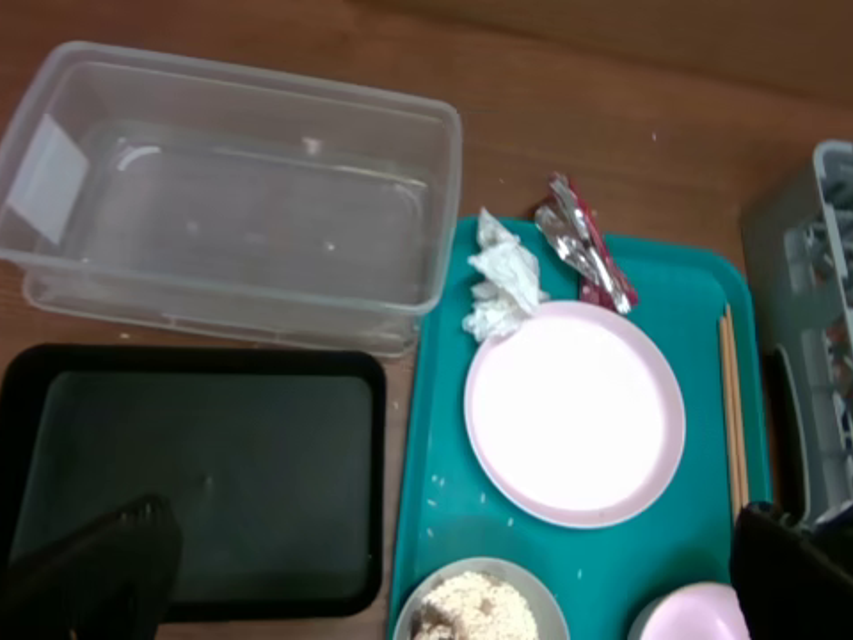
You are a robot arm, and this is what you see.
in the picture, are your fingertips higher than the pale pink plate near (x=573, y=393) no
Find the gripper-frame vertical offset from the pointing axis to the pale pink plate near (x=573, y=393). down: 20.0 cm
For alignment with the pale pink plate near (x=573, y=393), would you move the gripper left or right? right
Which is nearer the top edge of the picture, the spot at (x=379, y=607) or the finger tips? the finger tips
